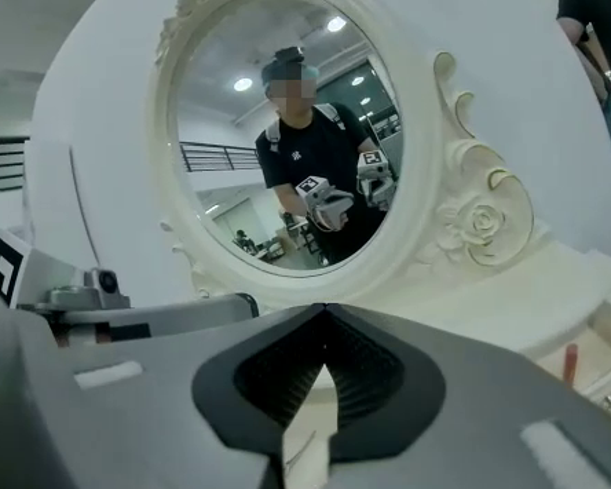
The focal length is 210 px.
Operator: For this image, determine the depth of the point at (413, 273). Report lengths in m. Leave out the unit.
Robot: 0.287
Operator: what is distance between the point at (413, 273) and the point at (303, 313)
Report lengths in m. Leave out the unit.
Robot: 0.245
Operator: Depth reading at the point at (303, 313) (m)? Leave out the unit.
Robot: 0.101
Operator: What depth would a depth sensor at the camera report for the point at (478, 277) (m)? Leave out the unit.
Robot: 0.254
Operator: what depth is the point at (143, 131) at
Report lengths in m. Leave out the unit.
Robot: 0.383
Operator: Are the camera and the point at (497, 171) separated by more than 0.1 m? (yes/no)
Robot: yes
